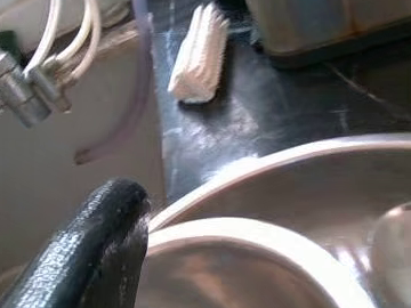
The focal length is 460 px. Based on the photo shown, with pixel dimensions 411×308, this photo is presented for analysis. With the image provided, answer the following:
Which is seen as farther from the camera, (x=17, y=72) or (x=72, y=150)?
(x=72, y=150)

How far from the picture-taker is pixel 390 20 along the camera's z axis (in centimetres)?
24.7

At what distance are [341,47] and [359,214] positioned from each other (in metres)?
0.12

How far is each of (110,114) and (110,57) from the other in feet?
0.21

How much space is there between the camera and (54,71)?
1.109 feet

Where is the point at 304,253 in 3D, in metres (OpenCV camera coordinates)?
(0.025, 0.026, 0.116)

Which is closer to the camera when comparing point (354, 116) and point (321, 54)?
point (354, 116)

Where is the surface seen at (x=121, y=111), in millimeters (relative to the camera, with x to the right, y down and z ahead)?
(-86, -44, 480)

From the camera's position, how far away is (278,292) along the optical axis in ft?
0.41

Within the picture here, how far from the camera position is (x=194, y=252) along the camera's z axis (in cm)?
14.0

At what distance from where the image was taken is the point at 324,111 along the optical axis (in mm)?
232

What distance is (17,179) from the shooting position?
0.53 meters

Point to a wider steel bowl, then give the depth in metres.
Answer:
(370, 158), 0.163 metres

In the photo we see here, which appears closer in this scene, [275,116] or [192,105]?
[275,116]

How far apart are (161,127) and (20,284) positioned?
0.735 ft

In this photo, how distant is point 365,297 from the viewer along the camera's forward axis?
0.10 meters

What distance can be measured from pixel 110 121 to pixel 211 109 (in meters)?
0.24

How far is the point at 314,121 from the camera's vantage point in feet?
0.75
